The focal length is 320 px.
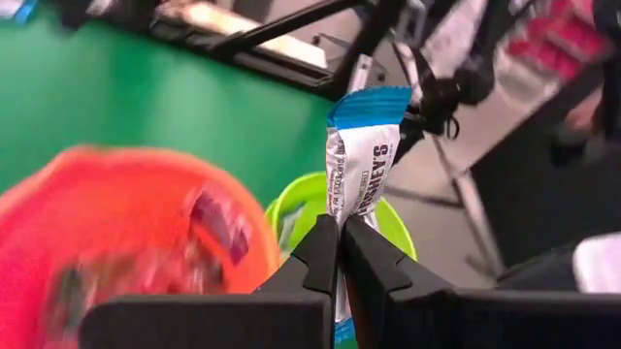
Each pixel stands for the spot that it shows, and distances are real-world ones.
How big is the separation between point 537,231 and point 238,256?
2.02 meters

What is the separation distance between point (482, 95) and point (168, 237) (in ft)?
2.05

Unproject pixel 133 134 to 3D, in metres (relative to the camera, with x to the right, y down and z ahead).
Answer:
(-0.221, -0.053, 0.385)

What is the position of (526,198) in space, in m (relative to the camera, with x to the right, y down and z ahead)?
(1.288, 0.125, 1.877)

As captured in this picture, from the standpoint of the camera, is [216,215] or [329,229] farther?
[216,215]

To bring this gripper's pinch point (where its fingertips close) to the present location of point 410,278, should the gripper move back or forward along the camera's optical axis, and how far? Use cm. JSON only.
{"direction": "back", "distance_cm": 4.6}

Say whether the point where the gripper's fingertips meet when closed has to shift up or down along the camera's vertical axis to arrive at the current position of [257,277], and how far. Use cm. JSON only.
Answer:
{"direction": "down", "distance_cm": 5.3}

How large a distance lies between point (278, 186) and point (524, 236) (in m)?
1.91

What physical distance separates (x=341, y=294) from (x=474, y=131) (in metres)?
3.19

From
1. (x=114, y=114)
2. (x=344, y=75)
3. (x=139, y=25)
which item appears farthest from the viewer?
(x=344, y=75)

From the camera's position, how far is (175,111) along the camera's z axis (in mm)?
434

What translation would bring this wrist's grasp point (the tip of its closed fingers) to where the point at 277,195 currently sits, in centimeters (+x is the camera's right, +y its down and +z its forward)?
(-5.7, 0.5, 31.6)

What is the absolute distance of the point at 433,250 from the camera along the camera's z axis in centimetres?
172.3

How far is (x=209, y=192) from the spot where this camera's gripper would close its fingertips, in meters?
0.16

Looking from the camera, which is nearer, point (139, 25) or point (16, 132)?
point (16, 132)

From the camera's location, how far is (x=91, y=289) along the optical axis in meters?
0.21

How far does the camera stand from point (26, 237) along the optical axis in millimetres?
186

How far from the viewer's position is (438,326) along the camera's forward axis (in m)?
0.04

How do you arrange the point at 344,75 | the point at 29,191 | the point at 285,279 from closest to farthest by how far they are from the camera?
the point at 285,279 < the point at 29,191 < the point at 344,75

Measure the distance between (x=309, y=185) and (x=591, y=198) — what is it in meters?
1.90

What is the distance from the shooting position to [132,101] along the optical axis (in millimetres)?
414

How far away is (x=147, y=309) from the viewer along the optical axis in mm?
35

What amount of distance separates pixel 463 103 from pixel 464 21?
15.5 centimetres

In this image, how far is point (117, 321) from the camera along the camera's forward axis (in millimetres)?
35

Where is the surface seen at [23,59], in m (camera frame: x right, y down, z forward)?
(-0.351, -0.144, 0.379)

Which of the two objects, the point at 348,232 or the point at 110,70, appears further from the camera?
the point at 110,70

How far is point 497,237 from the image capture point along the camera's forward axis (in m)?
1.97
